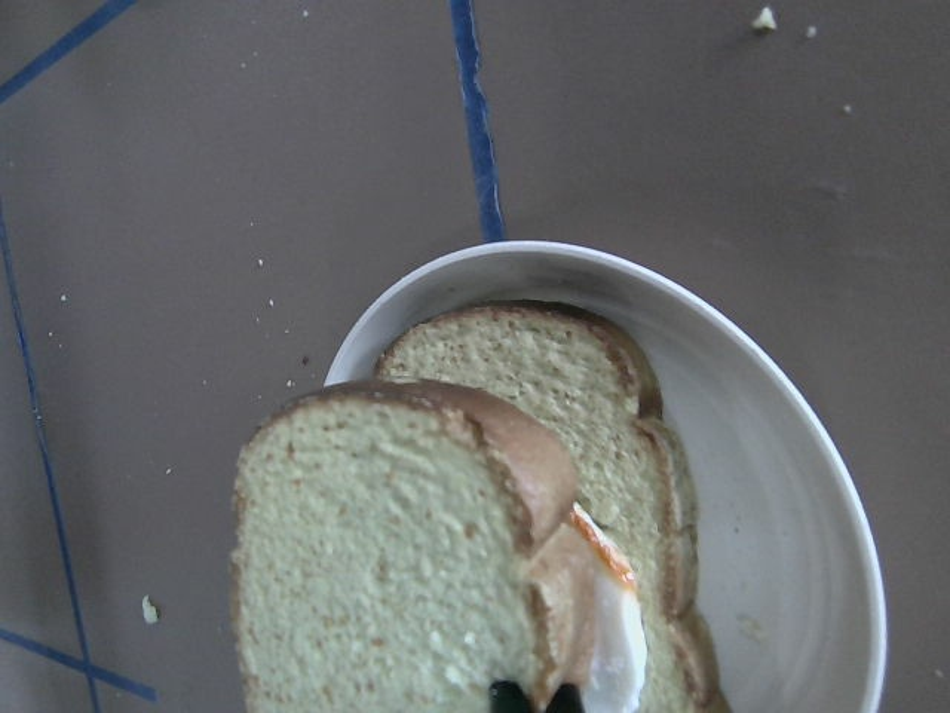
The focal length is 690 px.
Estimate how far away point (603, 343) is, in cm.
19.9
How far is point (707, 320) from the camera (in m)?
0.21
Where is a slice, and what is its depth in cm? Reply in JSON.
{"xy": [413, 568], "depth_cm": 13.7}
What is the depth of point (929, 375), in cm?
17.7
